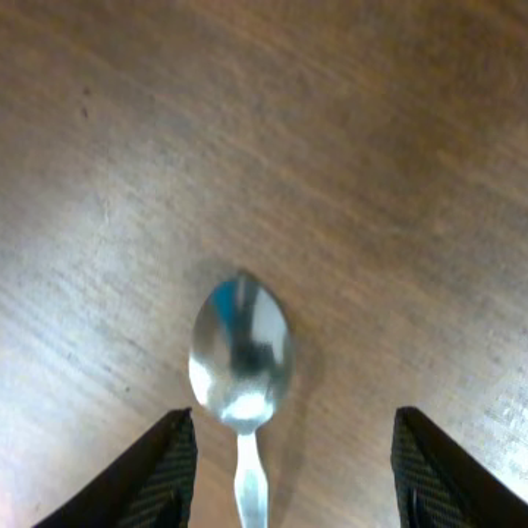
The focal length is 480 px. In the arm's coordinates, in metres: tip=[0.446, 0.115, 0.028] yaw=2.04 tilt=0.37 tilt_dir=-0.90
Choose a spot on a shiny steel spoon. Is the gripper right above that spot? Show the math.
Shiny steel spoon: at (242, 349)
Where the gripper would land: (341, 333)
Gap right in the image ≈ -0.025 m
Gap up in the image ≈ -0.007 m
Image right, in the arm's axes = (cos(yaw), sin(yaw)) = (cos(2.04), sin(2.04)) = (-0.452, 0.892)
Image up, in the arm's axes = (-sin(yaw), cos(yaw)) = (-0.892, -0.452)
Move = gap right × image right + gap up × image up = -0.025 × (-0.452, 0.892) + (-0.007) × (-0.892, -0.452) = (0.018, -0.019) m
Target = tip + move = (0.446, 0.115) + (0.018, -0.019) = (0.464, 0.096) m
Distance to move = √(0.018² + (-0.019)²) = 0.026 m
Lined up (within 0.02 m)? 0.026 ≥ 0.02, so no
